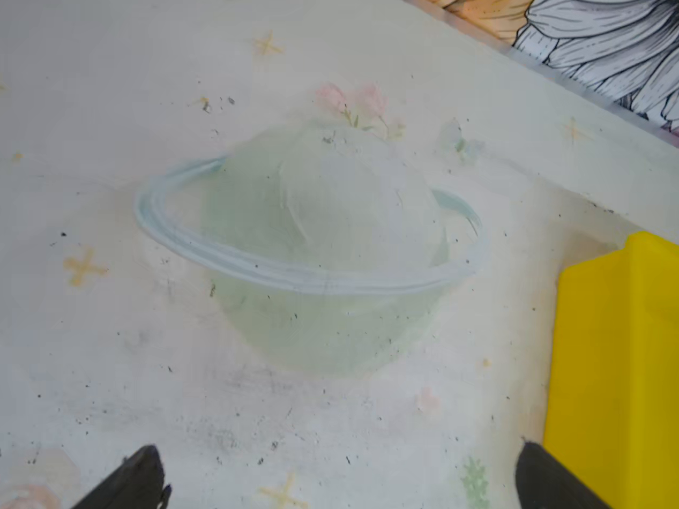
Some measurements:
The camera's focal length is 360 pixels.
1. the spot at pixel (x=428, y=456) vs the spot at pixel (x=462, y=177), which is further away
The spot at pixel (x=462, y=177)
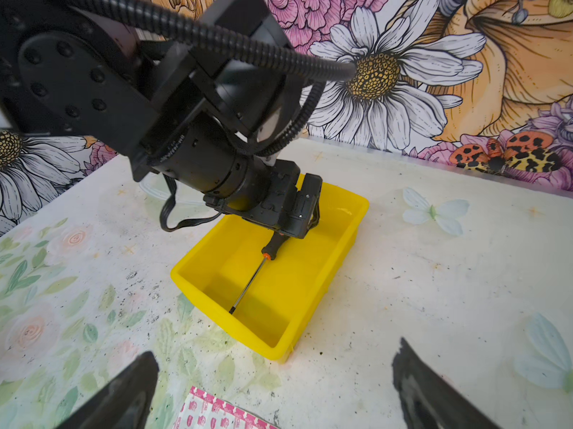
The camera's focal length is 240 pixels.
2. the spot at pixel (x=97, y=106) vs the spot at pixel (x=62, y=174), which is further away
The spot at pixel (x=62, y=174)
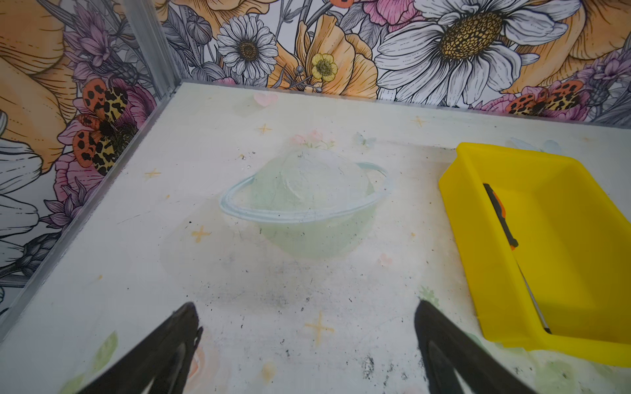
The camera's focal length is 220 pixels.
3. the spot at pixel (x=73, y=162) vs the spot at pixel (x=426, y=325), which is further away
The spot at pixel (x=73, y=162)
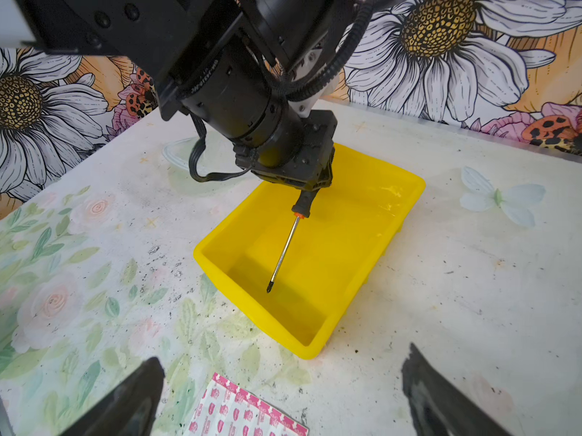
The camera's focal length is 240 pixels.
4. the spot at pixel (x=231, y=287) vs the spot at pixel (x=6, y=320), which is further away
The spot at pixel (x=6, y=320)
